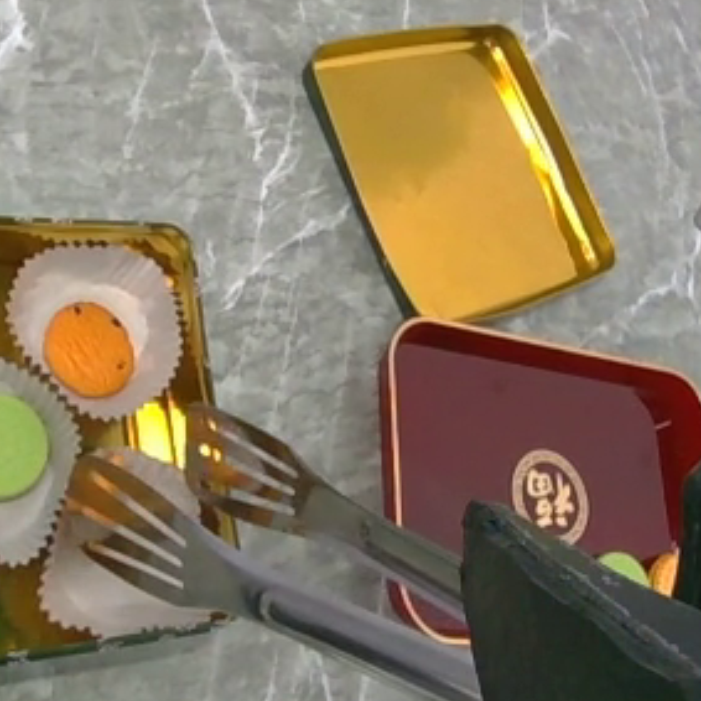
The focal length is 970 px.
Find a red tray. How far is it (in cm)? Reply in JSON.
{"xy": [583, 439], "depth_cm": 56.1}
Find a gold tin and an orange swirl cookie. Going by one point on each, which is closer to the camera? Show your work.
Gold tin: at (439, 125), depth ≈ 58.1 cm
Orange swirl cookie: at (87, 348), depth ≈ 42.5 cm
Compare the depths: 42.5 < 58.1
Answer: orange swirl cookie
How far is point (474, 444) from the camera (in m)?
0.523
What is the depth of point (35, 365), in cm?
40.7
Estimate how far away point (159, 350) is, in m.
0.428
